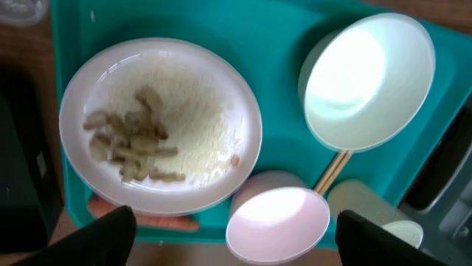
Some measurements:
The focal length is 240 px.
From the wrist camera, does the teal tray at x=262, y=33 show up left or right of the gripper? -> right
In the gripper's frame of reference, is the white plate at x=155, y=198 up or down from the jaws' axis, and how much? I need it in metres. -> down: 0.114
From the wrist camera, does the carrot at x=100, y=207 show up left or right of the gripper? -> left
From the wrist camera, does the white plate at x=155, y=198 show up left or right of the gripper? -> left
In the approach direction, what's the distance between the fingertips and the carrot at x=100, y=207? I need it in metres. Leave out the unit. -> 0.122
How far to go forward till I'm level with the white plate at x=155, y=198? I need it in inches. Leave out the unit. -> 5.6
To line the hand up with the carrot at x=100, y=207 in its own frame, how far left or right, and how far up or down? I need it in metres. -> left: 0.144 and down: 0.110
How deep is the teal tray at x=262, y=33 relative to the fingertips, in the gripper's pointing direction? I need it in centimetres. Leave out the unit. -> 16.5
